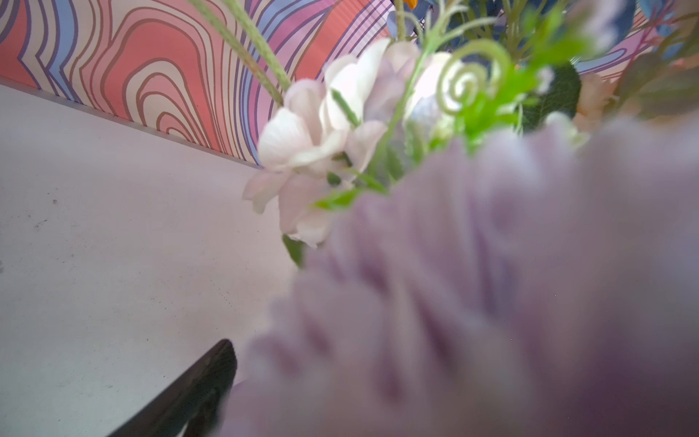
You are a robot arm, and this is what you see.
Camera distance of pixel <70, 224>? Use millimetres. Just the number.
263

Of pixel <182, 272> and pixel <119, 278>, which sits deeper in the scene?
pixel <182, 272>

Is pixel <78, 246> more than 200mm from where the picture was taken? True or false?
True

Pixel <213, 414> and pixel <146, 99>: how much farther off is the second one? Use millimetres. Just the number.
327

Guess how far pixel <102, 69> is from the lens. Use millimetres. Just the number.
361

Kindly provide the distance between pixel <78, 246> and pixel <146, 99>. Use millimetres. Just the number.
263

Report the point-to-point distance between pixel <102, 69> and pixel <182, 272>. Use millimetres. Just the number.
316

